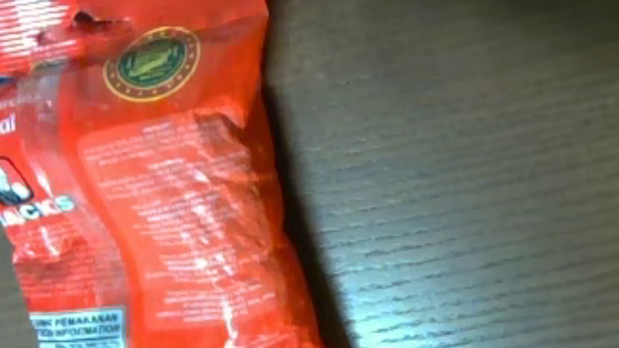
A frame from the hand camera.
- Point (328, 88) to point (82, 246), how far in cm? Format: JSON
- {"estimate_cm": 9.2}
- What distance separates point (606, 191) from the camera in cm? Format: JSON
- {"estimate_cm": 19.3}
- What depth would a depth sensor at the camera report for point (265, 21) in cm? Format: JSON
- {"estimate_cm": 19.3}
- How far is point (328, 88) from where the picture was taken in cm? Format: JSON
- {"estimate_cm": 20.7}
